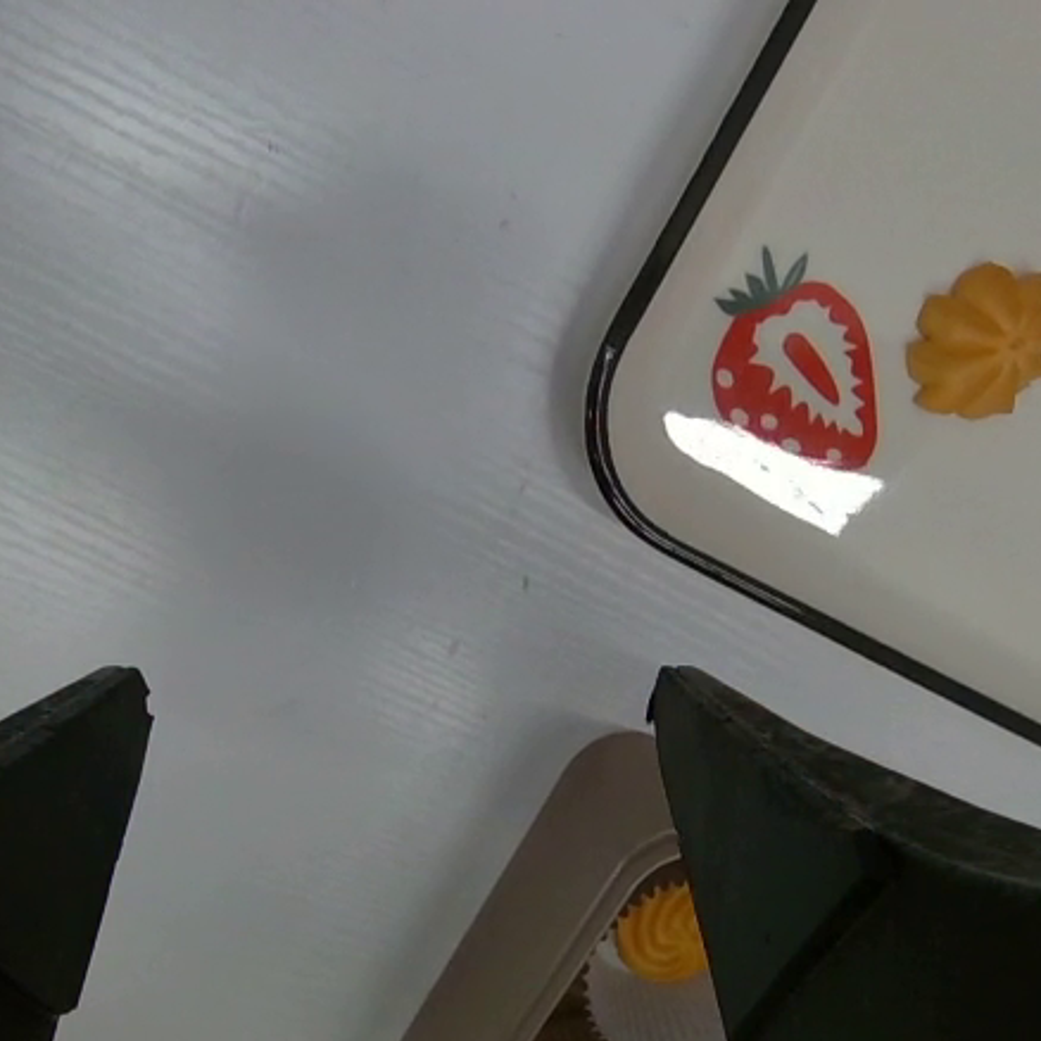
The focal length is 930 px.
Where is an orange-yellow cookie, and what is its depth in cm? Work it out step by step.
Pixel: (985, 331)
Endpoints: (961, 413), (1009, 269)
Span in pixels = √((1009 − 961)² + (413 − 269)²) = 152 px
True span ≈ 4.0 cm
Distance = focal length × true span ÷ span in pixels = 930 × 4.0 ÷ 152 = 24.5 cm
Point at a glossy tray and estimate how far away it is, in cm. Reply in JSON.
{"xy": [932, 207], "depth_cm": 24.8}
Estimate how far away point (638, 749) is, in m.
0.29
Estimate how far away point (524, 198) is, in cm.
23.8
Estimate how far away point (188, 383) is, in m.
0.24
